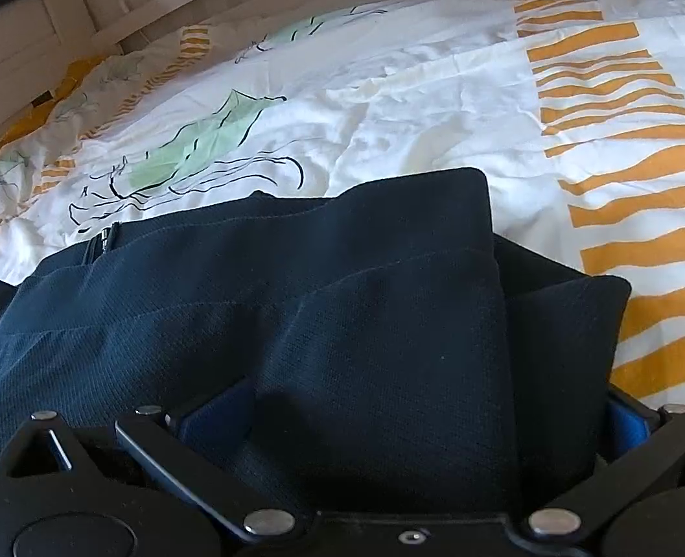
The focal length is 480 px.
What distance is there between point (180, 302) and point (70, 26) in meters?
1.57

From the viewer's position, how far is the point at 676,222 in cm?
15.4

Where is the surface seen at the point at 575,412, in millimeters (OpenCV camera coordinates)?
(52, 31, 98)

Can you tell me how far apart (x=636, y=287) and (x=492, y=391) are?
0.08 meters

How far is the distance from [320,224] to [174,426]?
0.322 feet

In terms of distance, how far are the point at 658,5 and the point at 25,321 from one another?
0.61 m

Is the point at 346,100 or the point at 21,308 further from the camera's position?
the point at 346,100

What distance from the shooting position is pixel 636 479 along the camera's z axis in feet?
0.19

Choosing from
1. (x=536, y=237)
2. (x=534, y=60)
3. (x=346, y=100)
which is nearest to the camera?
(x=536, y=237)

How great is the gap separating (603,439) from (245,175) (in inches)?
12.92

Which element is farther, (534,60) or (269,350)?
(534,60)

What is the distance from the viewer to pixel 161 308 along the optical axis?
0.550 feet

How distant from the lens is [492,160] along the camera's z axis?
0.812 feet

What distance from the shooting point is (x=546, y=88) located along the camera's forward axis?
0.30m

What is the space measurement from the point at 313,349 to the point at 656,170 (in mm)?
177

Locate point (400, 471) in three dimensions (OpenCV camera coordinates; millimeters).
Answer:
(11, 42, 98)

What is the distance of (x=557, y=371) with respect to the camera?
0.347 ft

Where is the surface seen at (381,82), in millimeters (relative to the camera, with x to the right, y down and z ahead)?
(32, -182, 424)

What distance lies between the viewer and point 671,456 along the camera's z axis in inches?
2.46

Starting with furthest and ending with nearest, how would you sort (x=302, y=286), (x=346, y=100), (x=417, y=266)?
(x=346, y=100), (x=302, y=286), (x=417, y=266)

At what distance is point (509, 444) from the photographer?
0.09 metres

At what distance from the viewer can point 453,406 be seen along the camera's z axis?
102mm

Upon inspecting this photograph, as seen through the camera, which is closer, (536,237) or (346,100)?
(536,237)
